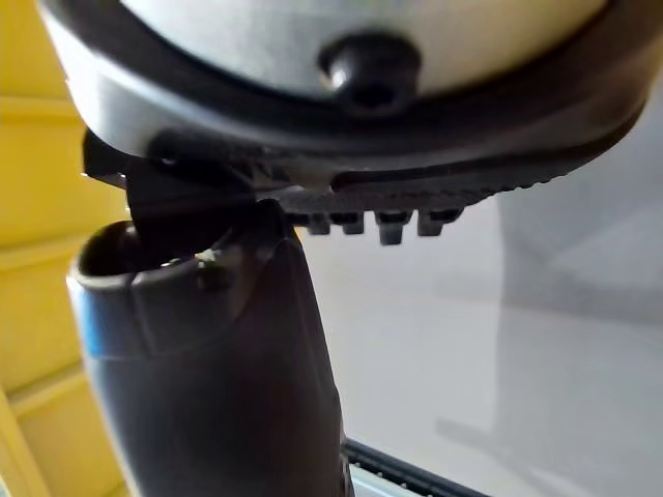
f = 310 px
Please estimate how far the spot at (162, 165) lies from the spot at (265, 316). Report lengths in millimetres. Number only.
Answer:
38
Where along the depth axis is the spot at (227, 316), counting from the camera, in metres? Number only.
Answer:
0.059
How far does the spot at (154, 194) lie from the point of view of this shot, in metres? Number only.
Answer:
0.065
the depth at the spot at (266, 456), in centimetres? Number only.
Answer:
6.7
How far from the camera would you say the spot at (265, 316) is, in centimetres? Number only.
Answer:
6.5
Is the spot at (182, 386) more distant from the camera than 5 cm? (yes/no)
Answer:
Yes.
